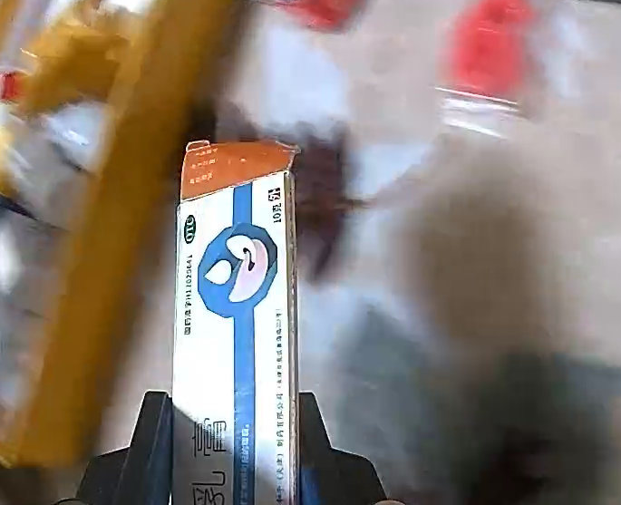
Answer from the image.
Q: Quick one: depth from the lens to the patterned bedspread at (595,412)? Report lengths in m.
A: 0.130
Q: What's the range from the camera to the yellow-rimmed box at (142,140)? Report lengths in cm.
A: 22.6
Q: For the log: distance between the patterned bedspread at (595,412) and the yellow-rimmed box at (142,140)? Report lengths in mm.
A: 196
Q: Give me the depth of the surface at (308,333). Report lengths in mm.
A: 181
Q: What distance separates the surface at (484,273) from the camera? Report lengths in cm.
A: 15.7
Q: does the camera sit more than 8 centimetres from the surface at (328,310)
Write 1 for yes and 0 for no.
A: 1
